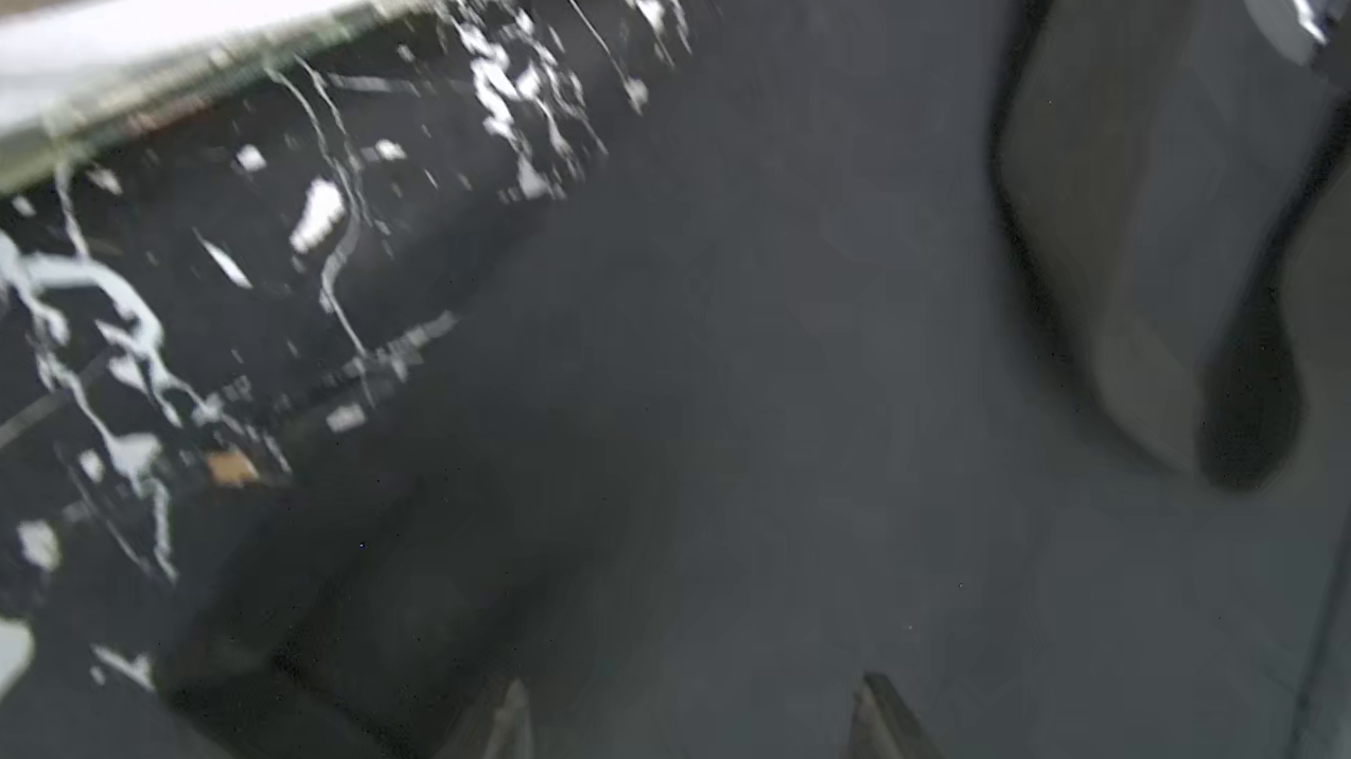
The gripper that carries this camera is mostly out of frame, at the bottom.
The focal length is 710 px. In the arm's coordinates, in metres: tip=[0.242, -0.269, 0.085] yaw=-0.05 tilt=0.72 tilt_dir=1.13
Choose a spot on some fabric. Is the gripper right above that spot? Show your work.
Fabric: pixel (749, 463)
Spot straight below the gripper: (597, 609)
Gap right in the image ≈ 0.037 m
Gap up in the image ≈ 0.030 m
Image right, in the arm's axes = (cos(yaw), sin(yaw)) = (cos(-0.05), sin(-0.05)) = (0.999, -0.050)
Image up, in the arm's axes = (-sin(yaw), cos(yaw)) = (0.050, 0.999)
Move = gap right × image right + gap up × image up = 0.037 × (0.999, -0.050) + 0.030 × (0.050, 0.999) = (0.038, 0.028) m
New position = tip + move = (0.242, -0.269) + (0.038, 0.028) = (0.280, -0.241) m
Distance to move = √(0.038² + 0.028²) = 0.047 m
Lined up (within 0.02 m)? 0.047 ≥ 0.02, so no
